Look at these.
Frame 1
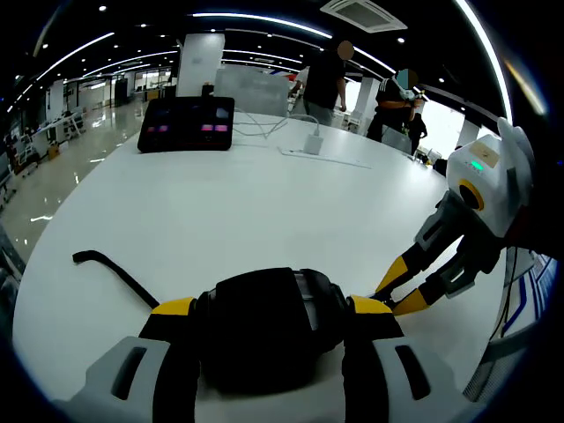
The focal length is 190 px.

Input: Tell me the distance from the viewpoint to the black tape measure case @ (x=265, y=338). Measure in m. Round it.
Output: 0.07 meters
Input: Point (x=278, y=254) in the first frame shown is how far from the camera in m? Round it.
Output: 0.20 meters
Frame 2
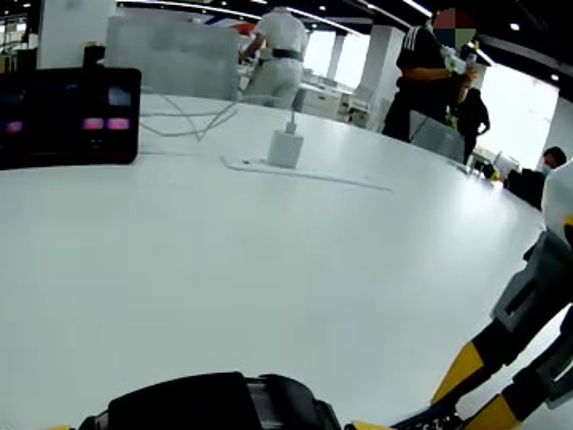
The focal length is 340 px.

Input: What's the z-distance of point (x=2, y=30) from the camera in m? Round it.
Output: 3.28 meters
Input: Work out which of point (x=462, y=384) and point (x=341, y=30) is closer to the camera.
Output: point (x=462, y=384)
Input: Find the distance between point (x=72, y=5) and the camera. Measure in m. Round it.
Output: 3.55 meters
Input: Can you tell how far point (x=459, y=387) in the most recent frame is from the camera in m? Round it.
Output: 0.17 meters
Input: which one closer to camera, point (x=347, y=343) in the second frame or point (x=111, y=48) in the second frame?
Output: point (x=347, y=343) in the second frame
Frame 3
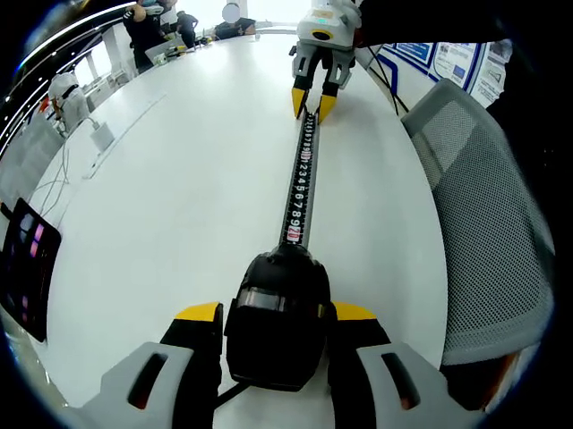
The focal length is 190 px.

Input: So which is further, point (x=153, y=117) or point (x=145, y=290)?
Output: point (x=153, y=117)
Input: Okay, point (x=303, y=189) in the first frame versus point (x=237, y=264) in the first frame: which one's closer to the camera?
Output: point (x=237, y=264) in the first frame
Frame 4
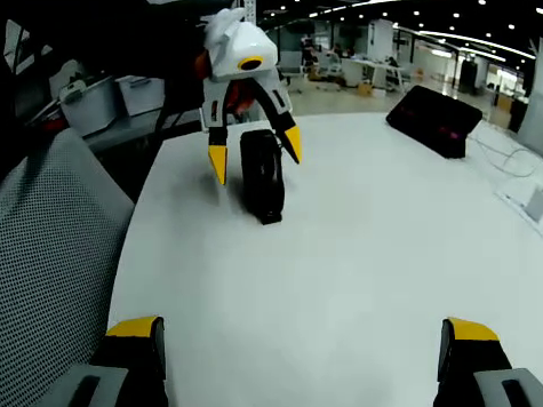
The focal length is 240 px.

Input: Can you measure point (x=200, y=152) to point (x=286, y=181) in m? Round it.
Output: 0.20 meters
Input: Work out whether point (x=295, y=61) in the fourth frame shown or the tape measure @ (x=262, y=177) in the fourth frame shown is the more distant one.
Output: point (x=295, y=61) in the fourth frame shown
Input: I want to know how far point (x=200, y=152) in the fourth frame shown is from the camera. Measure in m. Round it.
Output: 0.45 meters
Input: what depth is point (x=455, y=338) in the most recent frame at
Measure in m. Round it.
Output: 0.07 meters
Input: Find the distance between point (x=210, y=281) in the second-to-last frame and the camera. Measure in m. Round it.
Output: 0.16 meters
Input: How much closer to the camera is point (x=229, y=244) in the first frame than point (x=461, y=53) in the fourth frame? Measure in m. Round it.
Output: 3.14 meters
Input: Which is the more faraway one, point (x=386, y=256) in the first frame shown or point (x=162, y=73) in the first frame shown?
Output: point (x=162, y=73) in the first frame shown
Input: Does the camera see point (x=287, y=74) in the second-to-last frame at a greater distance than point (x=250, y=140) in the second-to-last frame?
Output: yep
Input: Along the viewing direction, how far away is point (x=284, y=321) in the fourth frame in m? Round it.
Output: 0.18 meters
